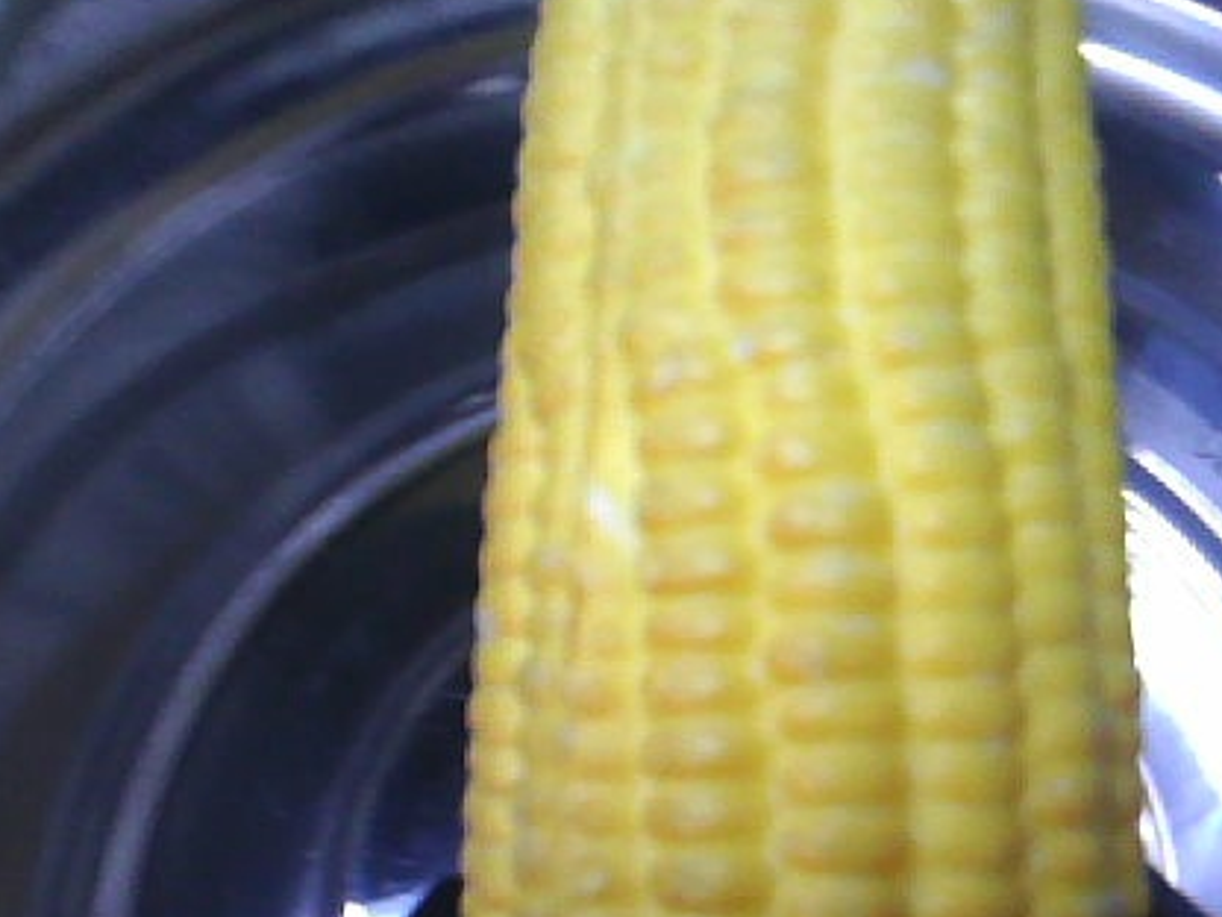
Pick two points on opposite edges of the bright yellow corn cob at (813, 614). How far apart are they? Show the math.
Physical size ≈ 4.2 cm
Endpoints: (480, 614), (1126, 614)
Apparent size = 1126 - 480 = 646 px
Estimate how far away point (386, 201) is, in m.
0.193
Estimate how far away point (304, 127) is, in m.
0.180
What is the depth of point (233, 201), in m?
0.180
